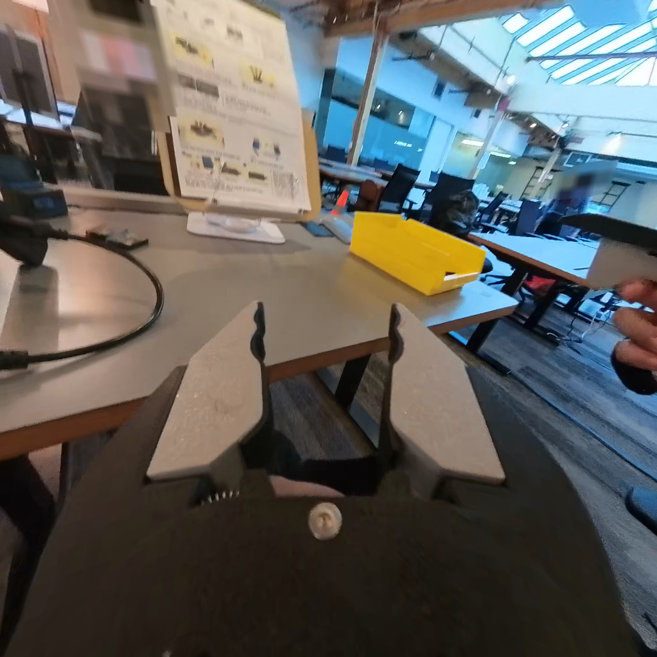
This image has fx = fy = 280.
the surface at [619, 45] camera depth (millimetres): 4224
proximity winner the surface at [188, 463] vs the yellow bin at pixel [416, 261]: surface at [188, 463]
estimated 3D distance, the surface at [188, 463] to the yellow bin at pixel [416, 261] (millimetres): 626
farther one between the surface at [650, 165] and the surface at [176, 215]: surface at [650, 165]
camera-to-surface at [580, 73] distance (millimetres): 4872
